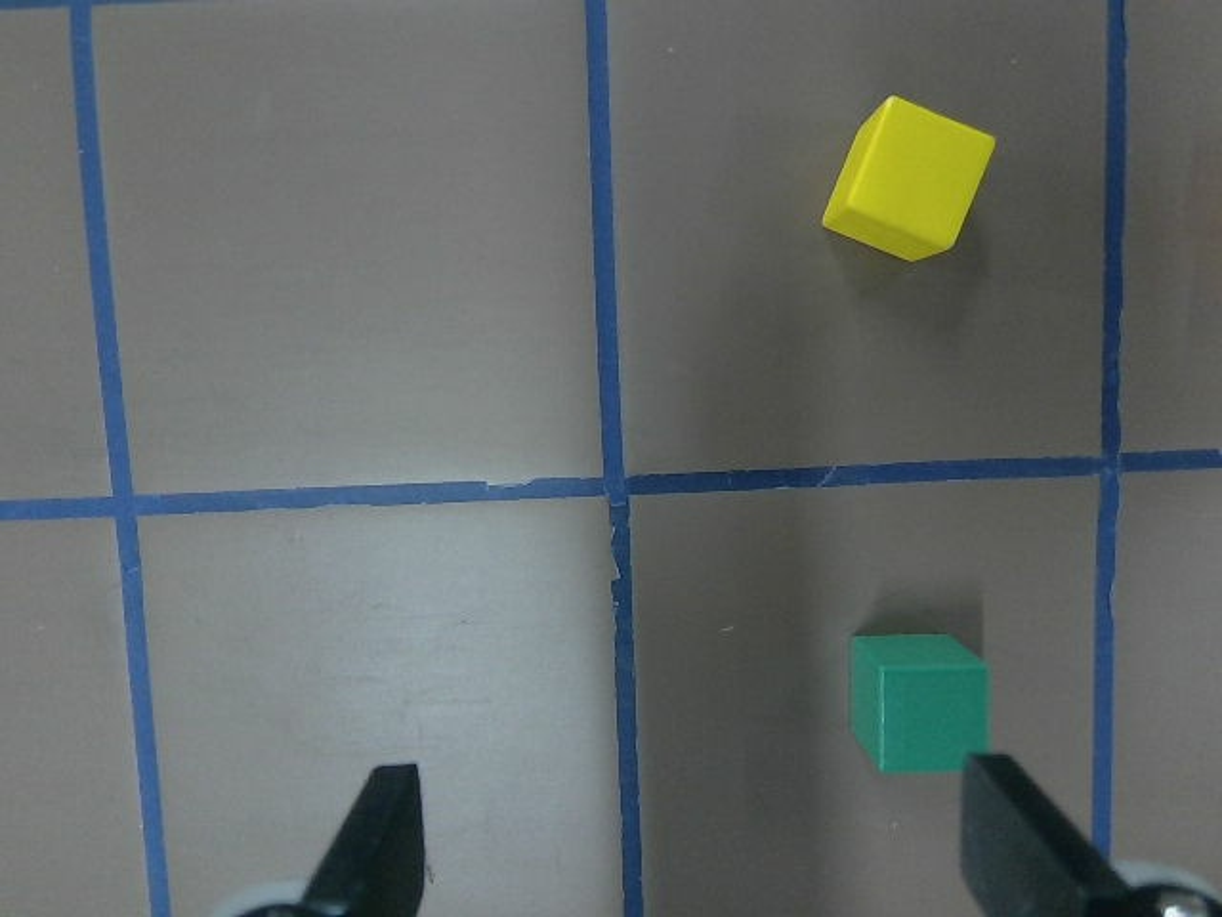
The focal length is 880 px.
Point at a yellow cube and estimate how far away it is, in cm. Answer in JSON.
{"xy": [913, 167], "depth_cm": 36.8}
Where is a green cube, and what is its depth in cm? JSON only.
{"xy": [919, 682], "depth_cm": 39.2}
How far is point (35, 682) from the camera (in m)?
0.439
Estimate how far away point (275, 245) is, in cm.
41.9
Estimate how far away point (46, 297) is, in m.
0.420
